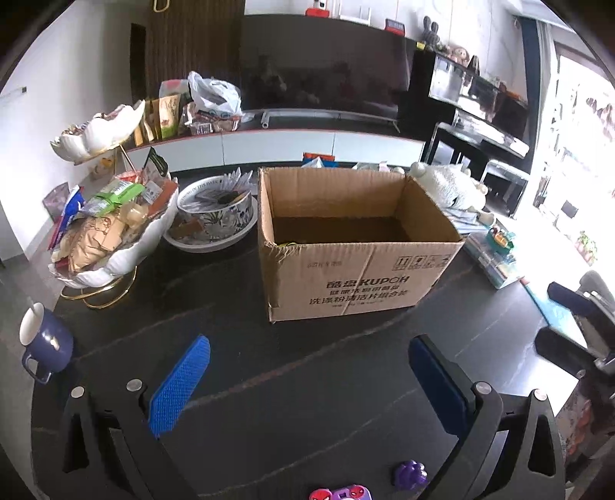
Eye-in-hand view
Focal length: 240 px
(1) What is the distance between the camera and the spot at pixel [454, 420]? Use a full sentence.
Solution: By my estimate, the spot at pixel [454, 420] is 60 mm from the camera.
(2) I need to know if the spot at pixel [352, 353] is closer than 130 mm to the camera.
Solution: no
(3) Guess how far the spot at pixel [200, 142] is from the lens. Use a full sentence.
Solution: From the viewpoint of this photo, the spot at pixel [200, 142] is 1102 mm away.
